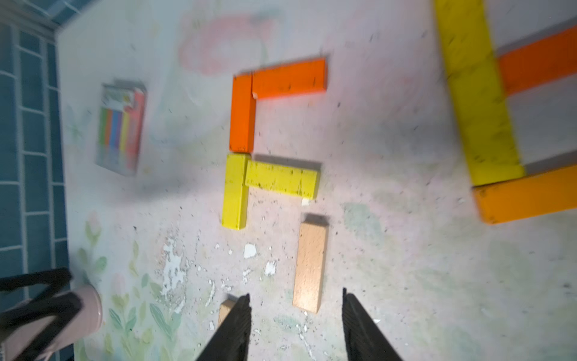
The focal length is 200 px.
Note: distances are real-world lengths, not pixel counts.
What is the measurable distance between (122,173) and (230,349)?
0.406m

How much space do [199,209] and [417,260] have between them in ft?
0.926

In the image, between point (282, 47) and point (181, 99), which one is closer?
point (282, 47)

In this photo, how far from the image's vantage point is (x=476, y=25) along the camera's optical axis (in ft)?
0.537

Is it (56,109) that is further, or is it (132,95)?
(56,109)

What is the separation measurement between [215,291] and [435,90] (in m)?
0.344

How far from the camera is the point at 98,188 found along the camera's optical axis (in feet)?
1.379

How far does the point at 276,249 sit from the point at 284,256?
0.041ft

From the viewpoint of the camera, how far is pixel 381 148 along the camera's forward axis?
204 millimetres

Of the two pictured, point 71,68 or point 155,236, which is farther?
point 71,68

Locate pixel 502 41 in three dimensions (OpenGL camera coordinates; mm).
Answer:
(176, 113, -168)

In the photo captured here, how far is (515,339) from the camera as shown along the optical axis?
0.541ft

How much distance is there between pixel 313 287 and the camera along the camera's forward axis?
8.77 inches

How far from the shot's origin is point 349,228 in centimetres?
21.7

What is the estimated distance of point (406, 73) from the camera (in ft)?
0.642

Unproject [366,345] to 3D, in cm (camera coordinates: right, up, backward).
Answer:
(2.4, -4.8, -6.5)

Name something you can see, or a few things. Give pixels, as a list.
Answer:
- pink cup (78, 315)

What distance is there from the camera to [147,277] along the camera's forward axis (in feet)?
1.155
